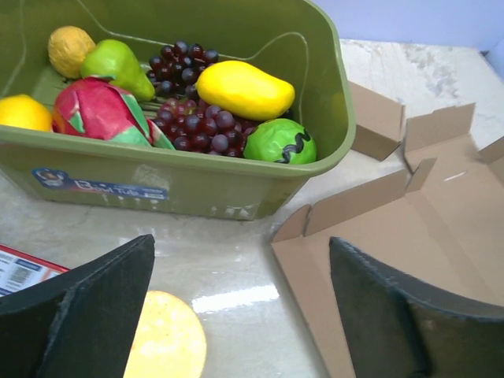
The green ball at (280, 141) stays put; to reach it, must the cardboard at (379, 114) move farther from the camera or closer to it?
Closer.
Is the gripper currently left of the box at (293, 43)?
Yep.
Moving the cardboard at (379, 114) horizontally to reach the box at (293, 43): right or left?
Left.
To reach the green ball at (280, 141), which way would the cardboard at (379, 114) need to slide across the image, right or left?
Left.
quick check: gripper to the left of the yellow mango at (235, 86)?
Nope.
